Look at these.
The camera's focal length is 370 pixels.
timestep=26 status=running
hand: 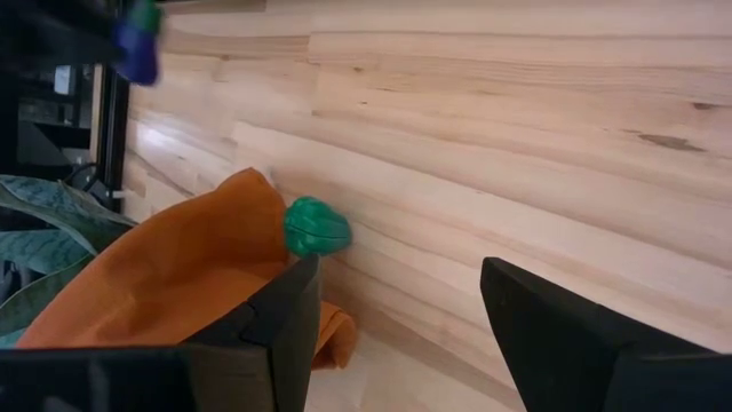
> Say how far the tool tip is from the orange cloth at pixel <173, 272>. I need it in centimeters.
20.6
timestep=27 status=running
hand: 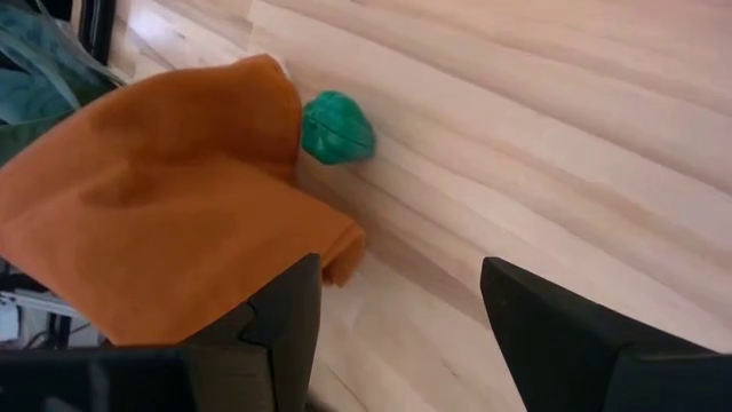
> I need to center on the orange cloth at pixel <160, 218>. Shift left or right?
left
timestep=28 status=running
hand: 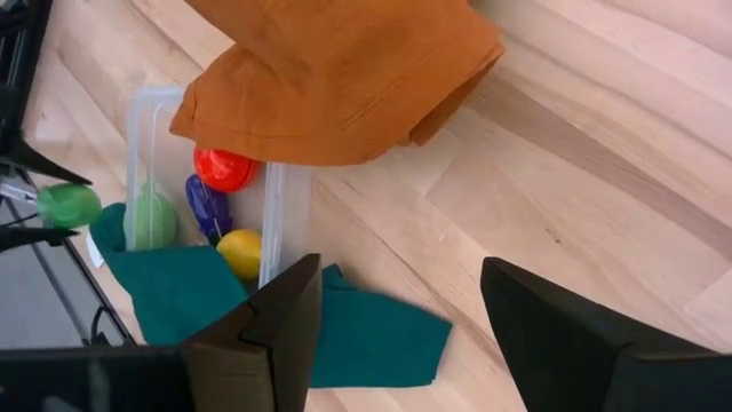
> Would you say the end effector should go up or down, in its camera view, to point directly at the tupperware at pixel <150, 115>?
up
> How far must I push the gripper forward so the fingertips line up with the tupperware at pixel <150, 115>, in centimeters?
23.4
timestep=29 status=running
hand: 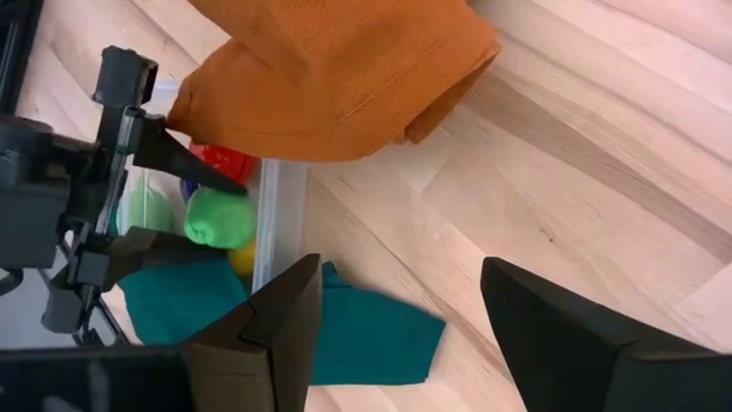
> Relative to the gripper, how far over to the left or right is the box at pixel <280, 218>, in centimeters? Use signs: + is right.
-7.2
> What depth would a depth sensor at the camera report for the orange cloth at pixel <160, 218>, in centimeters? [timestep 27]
17.7
